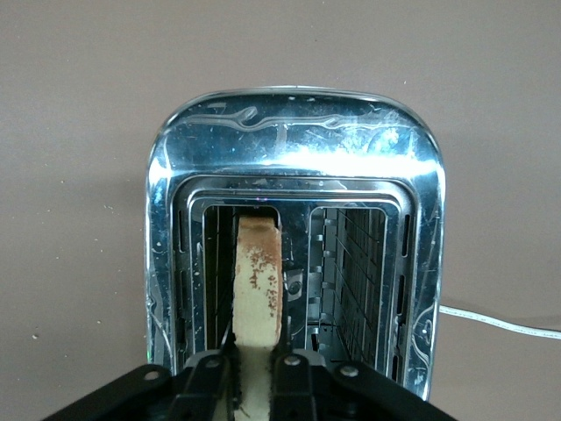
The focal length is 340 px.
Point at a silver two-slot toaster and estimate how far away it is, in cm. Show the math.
Position in the image: (342, 166)
Edge pixels: (146, 221), (442, 250)
Apparent span = √((442 - 146)² + (250 - 221)²) = 297 px
Physical span ≈ 14.9 cm
Distance from the camera = focal length · physical span / apparent span = 340 · 14.9 / 297 = 17.1 cm
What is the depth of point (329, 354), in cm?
28.8
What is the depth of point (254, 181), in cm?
16.2
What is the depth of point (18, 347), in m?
0.372
